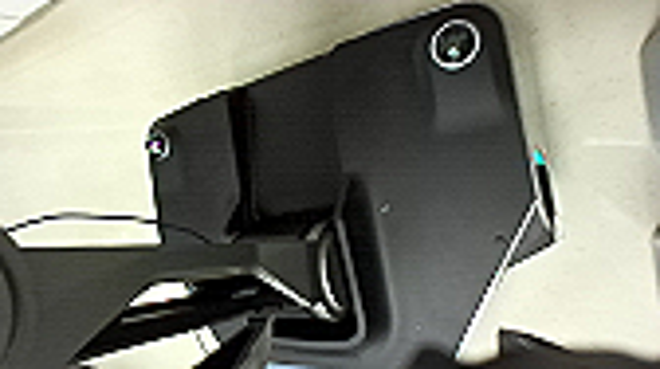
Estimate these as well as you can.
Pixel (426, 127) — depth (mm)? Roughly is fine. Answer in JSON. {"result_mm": 437}
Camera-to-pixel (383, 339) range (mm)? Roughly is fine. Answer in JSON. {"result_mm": 467}
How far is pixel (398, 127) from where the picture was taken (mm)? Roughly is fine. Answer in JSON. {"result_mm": 452}
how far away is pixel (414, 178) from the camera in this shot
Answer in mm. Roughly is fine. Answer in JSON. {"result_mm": 447}
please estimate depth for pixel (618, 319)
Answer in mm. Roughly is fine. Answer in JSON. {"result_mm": 620}
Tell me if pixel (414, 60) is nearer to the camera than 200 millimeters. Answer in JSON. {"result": false}
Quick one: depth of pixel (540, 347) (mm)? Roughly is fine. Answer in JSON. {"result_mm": 99}
